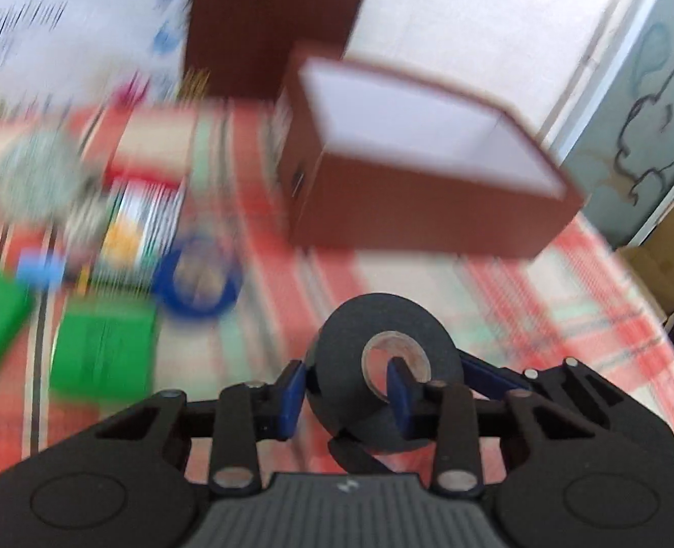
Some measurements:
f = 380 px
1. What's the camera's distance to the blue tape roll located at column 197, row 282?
9 inches
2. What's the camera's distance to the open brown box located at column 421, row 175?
10 inches
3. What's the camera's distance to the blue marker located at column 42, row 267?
8 inches
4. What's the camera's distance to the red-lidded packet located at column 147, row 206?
9 inches
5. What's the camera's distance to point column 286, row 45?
16 inches
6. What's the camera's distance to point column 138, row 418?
3 inches
